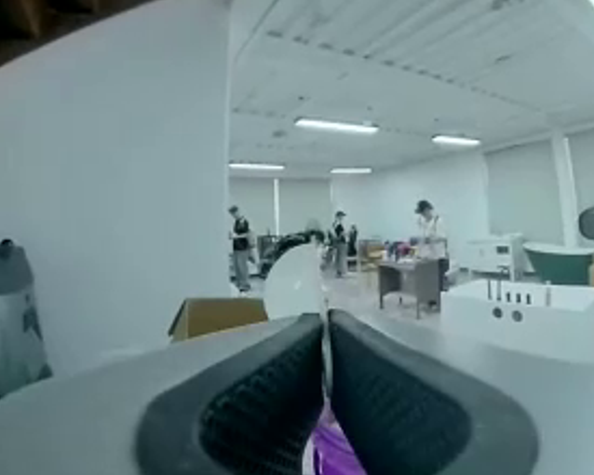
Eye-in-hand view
1. From where this photo was taken, how far away is the surface at (44, 80)?
The depth is 109 centimeters.
2. what depth is the surface at (411, 31) at
214 centimeters from the camera.
3. Estimate how far from the lens the surface at (439, 52) is.
The depth is 247 centimeters.
4. Can you tell how far the surface at (169, 314) is from the camera?
Somewhere near 147 centimeters.
